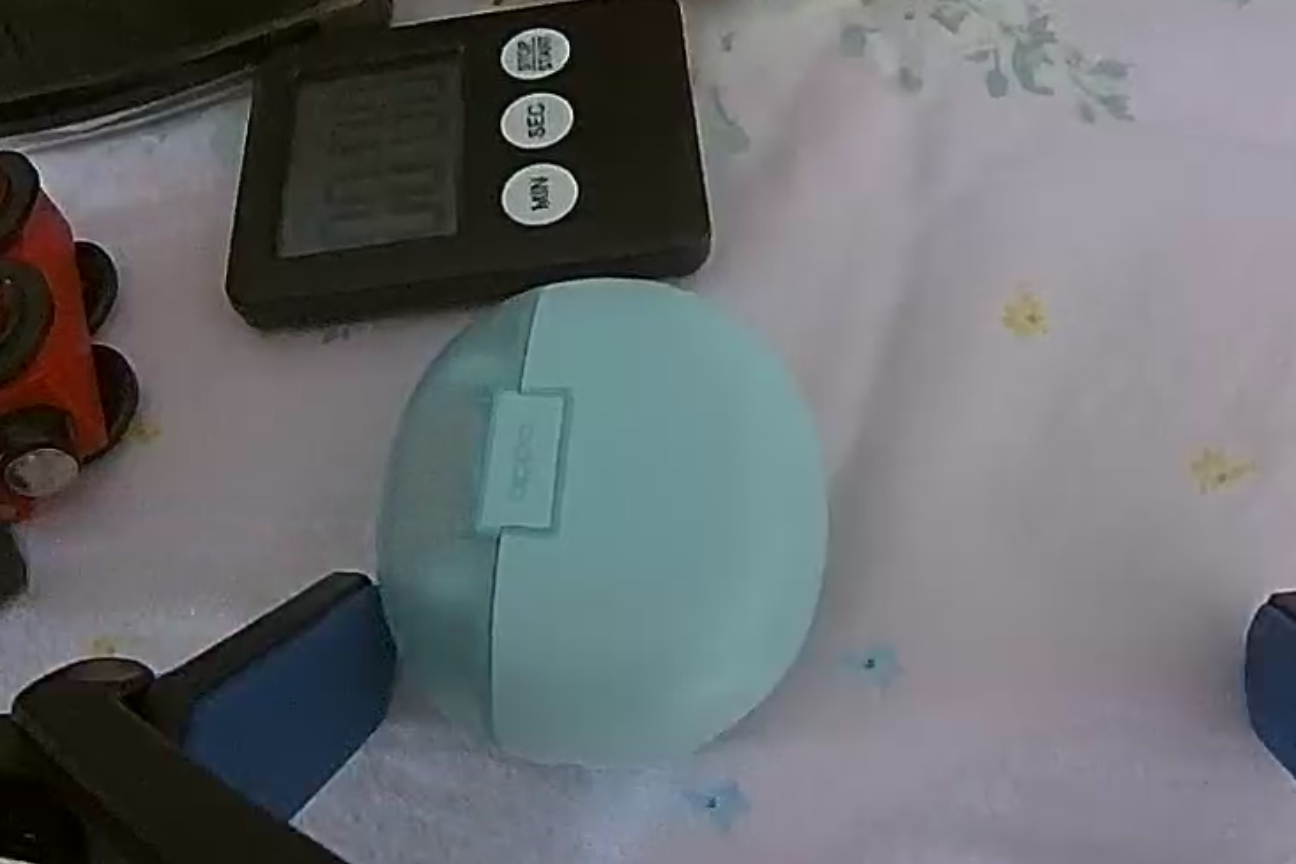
**The teal oval case: how wide?**
5.0 cm

**Along the viewing direction, how far away is the teal oval case?**
13.8 cm

